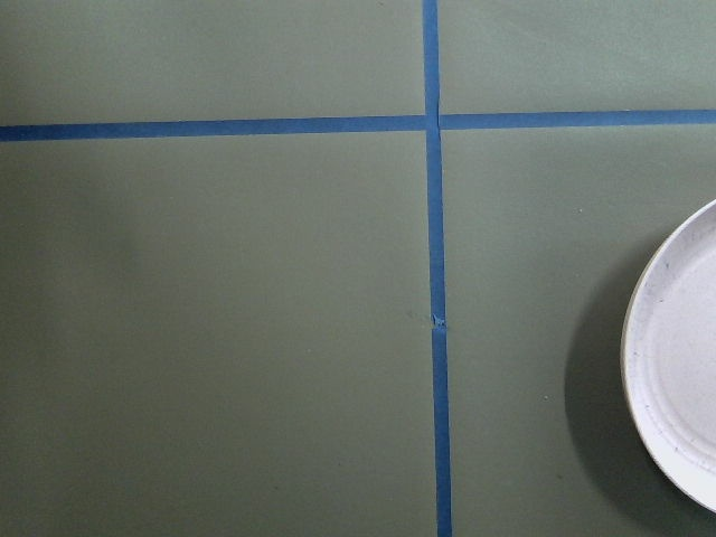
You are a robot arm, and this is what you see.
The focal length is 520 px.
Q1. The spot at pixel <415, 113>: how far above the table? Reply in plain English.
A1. Its height is 0 mm.

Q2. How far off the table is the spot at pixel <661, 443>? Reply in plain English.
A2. It's 21 mm up.

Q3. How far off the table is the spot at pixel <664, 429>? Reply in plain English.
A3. Its height is 15 mm.

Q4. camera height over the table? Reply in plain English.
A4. The camera is at 348 mm.

